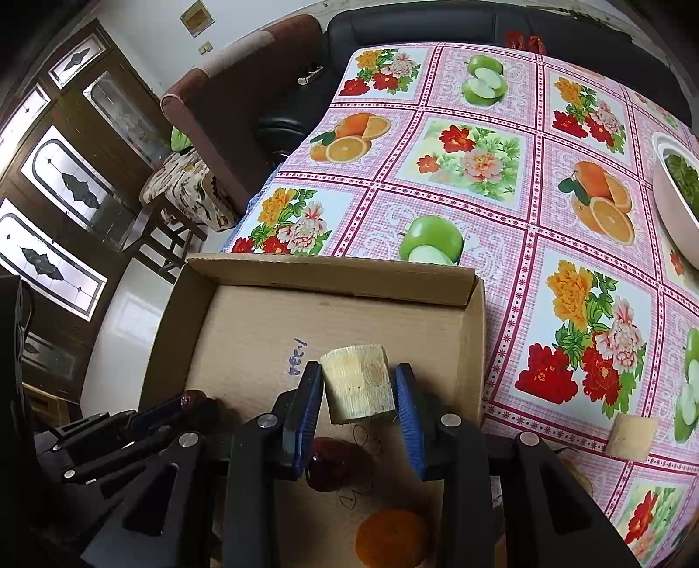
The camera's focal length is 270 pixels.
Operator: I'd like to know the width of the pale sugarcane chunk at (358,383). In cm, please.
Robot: 2.8 cm.
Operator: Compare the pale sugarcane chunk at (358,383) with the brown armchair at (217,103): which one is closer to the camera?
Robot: The pale sugarcane chunk.
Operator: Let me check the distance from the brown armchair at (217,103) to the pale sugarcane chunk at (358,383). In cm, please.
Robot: 119.5 cm.
